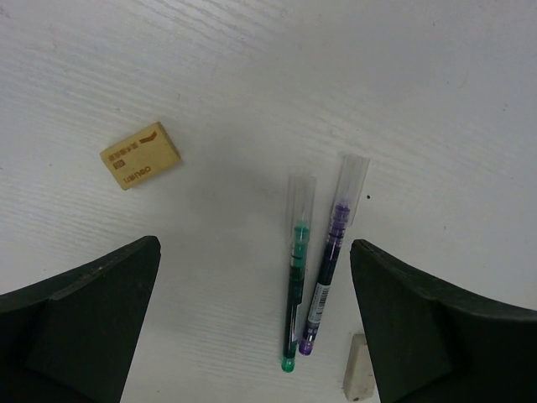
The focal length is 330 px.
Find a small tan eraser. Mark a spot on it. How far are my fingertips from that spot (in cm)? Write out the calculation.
Where the fingertips would meet: at (253, 244), depth ≈ 14.9 cm
Small tan eraser: at (146, 153), depth ≈ 15.8 cm
Forward = object depth - fingertip depth = 15.8 - 14.9 = 0.9 cm
Right of the fingertips ≈ -5.2 cm
Down from the fingertips ≈ -4.3 cm
Straight-line distance = √(forward² + right² + down²) = √(0.9² + (-5.2)² + (-4.3)²) = 6.8 cm
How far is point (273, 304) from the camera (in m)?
0.214
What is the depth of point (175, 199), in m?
0.180
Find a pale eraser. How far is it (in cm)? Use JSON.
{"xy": [358, 382], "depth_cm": 23.9}
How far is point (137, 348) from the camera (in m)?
0.209
